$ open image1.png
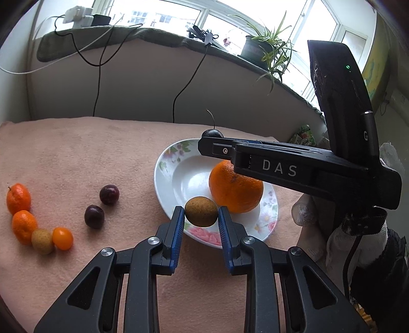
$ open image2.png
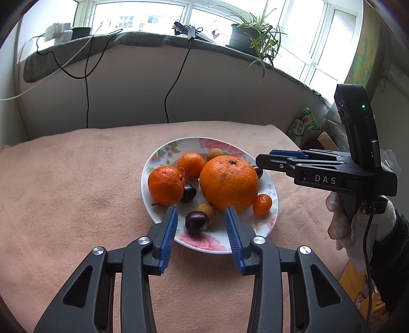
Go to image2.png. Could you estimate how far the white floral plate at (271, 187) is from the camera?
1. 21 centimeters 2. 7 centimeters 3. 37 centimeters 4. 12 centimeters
1
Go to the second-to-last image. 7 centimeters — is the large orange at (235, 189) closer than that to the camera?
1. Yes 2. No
2
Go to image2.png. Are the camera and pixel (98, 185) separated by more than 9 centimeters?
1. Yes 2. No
1
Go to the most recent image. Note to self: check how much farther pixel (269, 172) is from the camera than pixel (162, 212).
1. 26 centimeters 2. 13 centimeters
2
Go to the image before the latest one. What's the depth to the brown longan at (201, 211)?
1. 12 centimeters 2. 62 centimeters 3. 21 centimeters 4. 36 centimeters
1
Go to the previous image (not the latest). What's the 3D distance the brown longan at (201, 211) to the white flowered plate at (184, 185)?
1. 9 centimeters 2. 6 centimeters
1
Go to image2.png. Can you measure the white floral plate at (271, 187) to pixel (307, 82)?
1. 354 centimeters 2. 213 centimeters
2
